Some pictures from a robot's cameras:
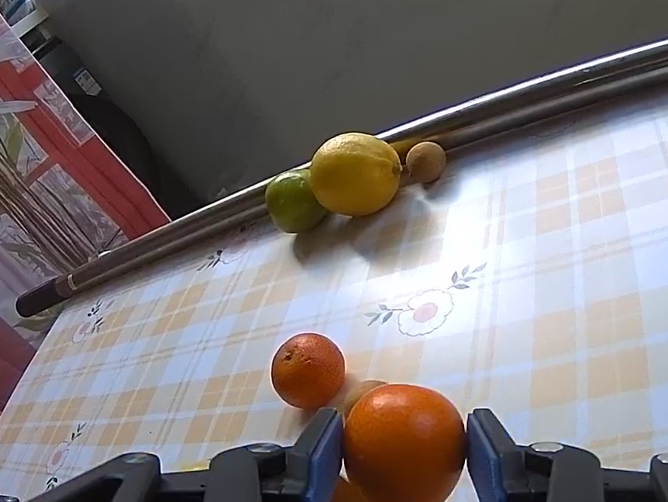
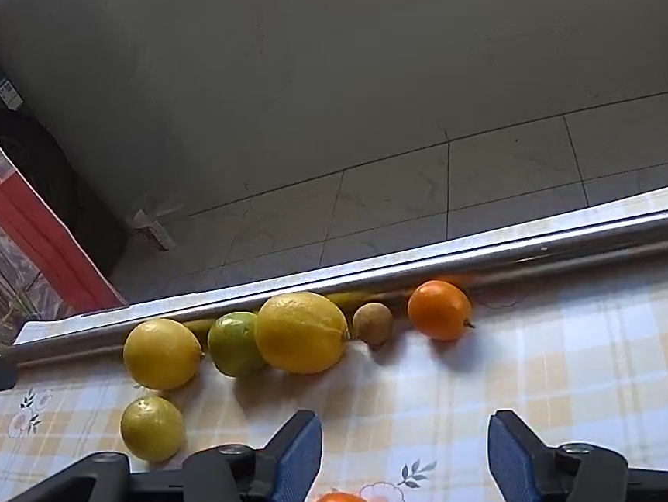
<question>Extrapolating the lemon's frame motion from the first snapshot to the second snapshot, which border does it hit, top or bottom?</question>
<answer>Bottom</answer>
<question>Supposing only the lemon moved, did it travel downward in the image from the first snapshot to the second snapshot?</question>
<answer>Yes</answer>
